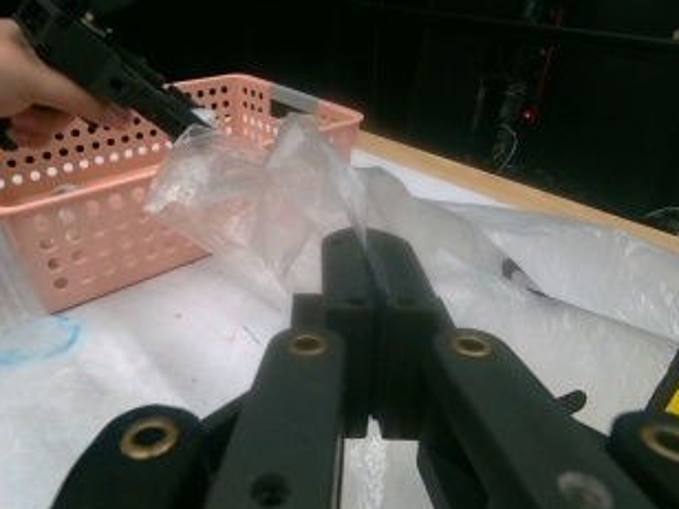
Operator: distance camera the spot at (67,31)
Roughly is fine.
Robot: The spot at (67,31) sits about 285 mm away.
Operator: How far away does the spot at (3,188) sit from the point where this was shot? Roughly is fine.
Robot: 418 mm or so.
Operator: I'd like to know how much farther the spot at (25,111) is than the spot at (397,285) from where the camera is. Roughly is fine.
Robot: About 224 mm further away.
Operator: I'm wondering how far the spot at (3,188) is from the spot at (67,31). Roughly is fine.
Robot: That's roughly 205 mm.
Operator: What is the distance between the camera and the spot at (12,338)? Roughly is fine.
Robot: The spot at (12,338) sits about 288 mm away.
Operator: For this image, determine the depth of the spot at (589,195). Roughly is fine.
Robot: Approximately 1737 mm.
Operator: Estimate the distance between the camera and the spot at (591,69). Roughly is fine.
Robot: Estimated at 1636 mm.
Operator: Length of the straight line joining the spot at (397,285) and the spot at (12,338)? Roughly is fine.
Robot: Straight line: 297 mm.
